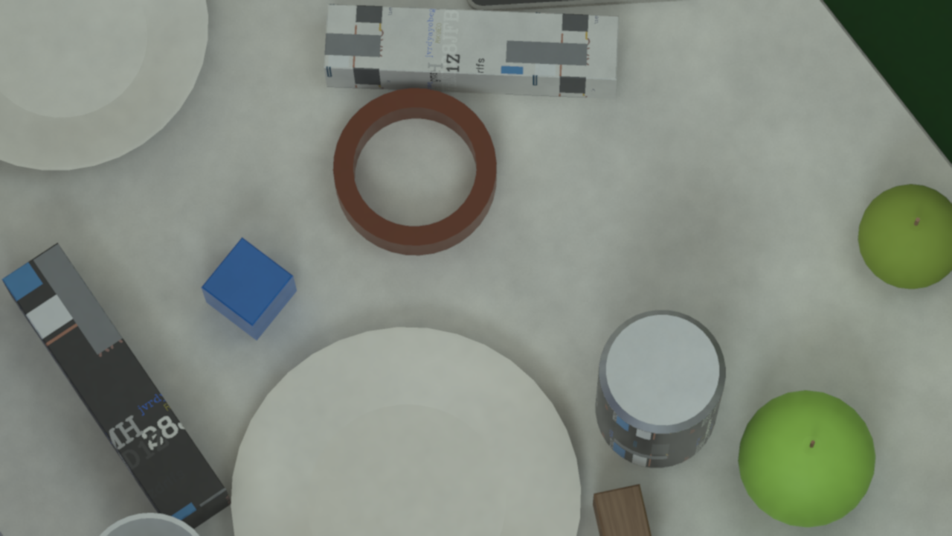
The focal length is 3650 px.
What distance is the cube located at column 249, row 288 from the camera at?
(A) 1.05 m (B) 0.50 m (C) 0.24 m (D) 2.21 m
(D) 2.21 m
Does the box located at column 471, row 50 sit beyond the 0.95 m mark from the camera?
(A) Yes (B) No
(A) Yes
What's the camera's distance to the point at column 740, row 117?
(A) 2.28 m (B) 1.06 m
(A) 2.28 m
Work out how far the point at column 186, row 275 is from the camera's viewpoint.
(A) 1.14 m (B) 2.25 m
(B) 2.25 m
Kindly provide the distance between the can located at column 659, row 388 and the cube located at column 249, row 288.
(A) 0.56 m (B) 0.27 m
(B) 0.27 m
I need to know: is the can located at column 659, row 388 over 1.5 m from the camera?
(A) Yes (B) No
(A) Yes
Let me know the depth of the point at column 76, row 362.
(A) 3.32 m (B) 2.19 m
(B) 2.19 m
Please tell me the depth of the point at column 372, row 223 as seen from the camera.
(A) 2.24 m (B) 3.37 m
(A) 2.24 m
